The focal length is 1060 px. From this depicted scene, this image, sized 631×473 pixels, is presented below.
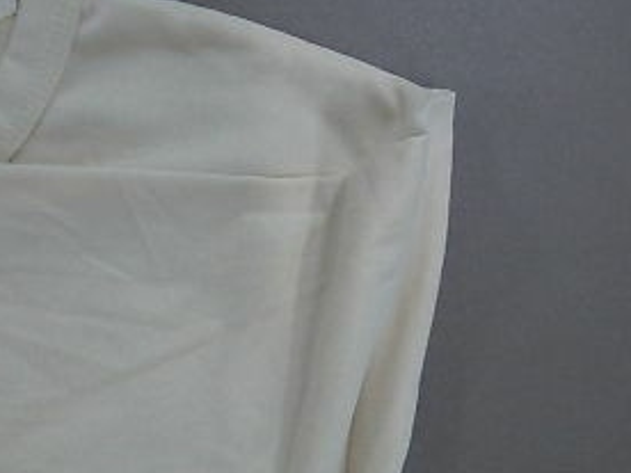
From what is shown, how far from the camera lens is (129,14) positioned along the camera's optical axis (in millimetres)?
339

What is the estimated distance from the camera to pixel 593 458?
13.12 inches

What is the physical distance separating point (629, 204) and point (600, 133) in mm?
26

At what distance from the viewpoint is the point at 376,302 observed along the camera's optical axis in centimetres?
33.3

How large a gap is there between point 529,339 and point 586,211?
0.158 ft

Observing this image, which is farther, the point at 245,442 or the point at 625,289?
the point at 625,289

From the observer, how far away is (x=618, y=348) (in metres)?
0.341

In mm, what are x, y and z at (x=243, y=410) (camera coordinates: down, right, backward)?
(52, -21, -321)

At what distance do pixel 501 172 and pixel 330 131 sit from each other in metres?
0.058

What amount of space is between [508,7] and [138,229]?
0.474 ft

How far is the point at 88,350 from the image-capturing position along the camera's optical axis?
0.319 metres

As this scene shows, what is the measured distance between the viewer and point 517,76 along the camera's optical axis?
35.4 cm

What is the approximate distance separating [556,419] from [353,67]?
13.1cm

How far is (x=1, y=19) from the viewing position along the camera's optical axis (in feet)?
1.094

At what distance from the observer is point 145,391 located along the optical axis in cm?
31.9

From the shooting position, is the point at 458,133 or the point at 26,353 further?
the point at 458,133

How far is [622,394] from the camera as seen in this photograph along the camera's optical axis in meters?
0.339

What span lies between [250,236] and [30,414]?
8.1cm

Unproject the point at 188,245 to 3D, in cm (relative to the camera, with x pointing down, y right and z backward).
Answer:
(0.3, -3.8, -32.8)

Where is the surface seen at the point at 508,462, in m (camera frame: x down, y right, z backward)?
(0.071, 0.060, -0.329)
